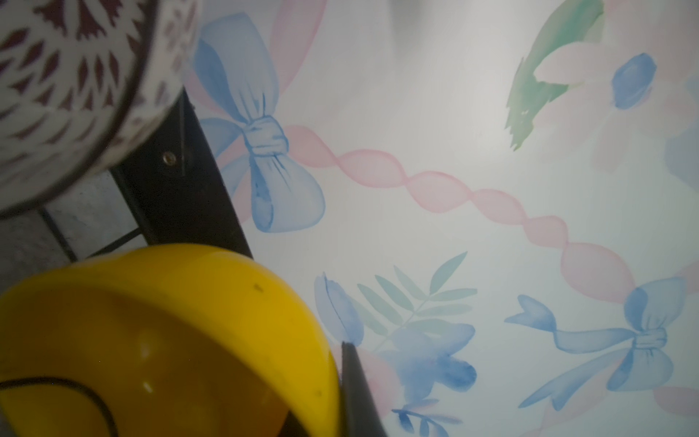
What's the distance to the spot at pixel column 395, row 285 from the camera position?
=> 23 cm
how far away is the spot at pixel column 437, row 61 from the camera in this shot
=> 16 cm
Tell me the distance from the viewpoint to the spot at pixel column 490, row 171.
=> 19 cm
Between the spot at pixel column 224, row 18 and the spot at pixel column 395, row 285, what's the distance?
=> 23 cm
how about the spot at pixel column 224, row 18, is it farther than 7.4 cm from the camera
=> yes
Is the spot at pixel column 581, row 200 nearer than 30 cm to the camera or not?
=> yes
